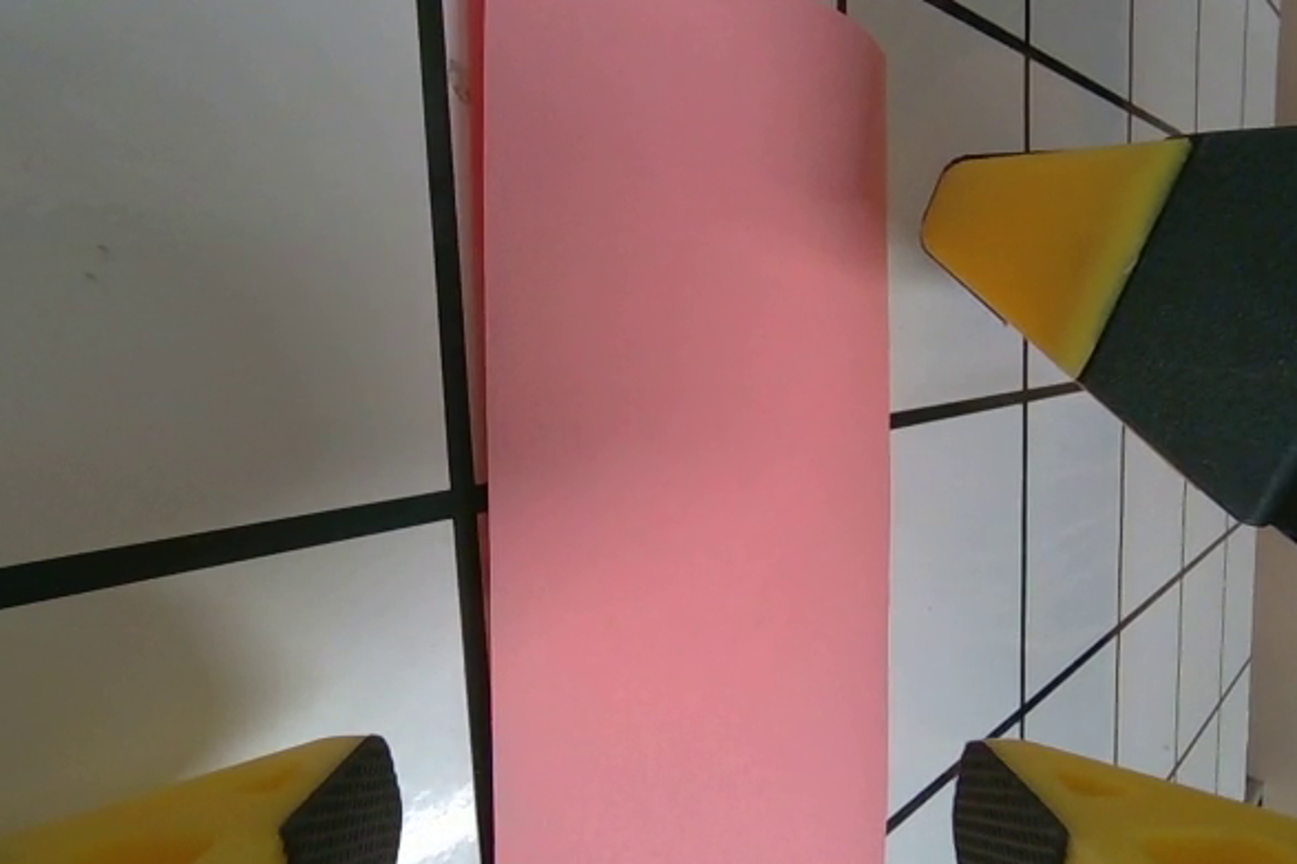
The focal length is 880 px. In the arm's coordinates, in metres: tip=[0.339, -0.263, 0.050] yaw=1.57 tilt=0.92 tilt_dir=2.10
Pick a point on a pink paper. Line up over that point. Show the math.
Pink paper: pixel (683, 124)
Spot straight below the gripper: (455, 698)
Error right in the image ≈ 0.045 m
Error up in the image ≈ 0.088 m
Image right, in the arm's axes = (cos(yaw), sin(yaw)) = (cos(1.57), sin(1.57)) = (0.001, 1.000)
Image up, in the arm's axes = (-sin(yaw), cos(yaw)) = (-1.000, 0.001)
Move = error right · image right + error up · image up = 0.045 · (0.001, 1.000) + 0.088 · (-1.000, 0.001) = (-0.088, 0.045) m
Goal = tip + move = (0.339, -0.263) + (-0.088, 0.045) = (0.251, -0.218) m
Length of the move = √((-0.088)² + 0.045²) = 0.099 m
Lined up before the move (within 0.02 m)? 0.099 ≥ 0.02, so no
